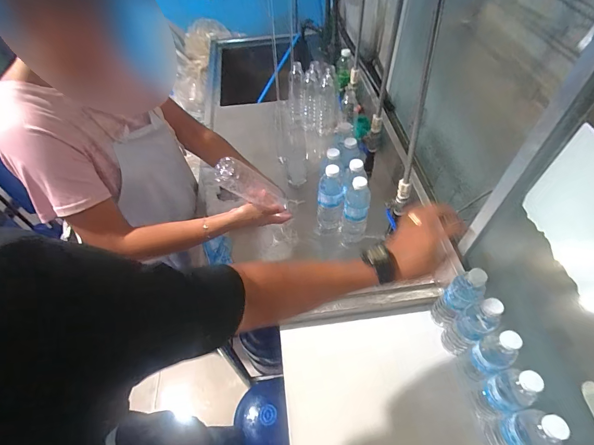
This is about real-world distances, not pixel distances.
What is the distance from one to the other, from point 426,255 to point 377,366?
1.107ft

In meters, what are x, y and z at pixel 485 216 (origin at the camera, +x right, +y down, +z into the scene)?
(0.373, -0.012, 0.643)

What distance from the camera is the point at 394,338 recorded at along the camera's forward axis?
30.17 inches

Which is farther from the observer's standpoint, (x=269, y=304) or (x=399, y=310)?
(x=399, y=310)

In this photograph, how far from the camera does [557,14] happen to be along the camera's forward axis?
73.8cm

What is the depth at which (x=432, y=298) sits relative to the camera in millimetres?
799

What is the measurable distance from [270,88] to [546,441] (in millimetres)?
1499

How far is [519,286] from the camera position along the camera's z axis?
577 millimetres

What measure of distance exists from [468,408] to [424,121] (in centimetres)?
71.1

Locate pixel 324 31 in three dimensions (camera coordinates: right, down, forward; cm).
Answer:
(12.1, -85.3, 145.4)

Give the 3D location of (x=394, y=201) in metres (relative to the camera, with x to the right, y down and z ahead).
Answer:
(0.231, -0.050, 0.772)

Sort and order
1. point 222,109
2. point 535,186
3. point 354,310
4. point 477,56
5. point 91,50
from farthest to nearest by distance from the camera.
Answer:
1. point 222,109
2. point 477,56
3. point 354,310
4. point 91,50
5. point 535,186

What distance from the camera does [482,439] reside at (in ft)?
2.046

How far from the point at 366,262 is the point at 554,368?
34.6cm

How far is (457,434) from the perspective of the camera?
2.100 feet

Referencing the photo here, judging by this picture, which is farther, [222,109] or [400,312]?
[222,109]

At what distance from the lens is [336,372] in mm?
738

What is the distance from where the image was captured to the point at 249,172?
66.8 centimetres

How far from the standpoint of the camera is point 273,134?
1088 millimetres

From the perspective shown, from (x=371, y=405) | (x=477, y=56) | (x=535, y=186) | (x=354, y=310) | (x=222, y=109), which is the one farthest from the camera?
(x=222, y=109)

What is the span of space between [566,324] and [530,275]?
0.283 feet

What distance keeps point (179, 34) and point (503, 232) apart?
5.243ft

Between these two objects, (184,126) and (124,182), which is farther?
(184,126)
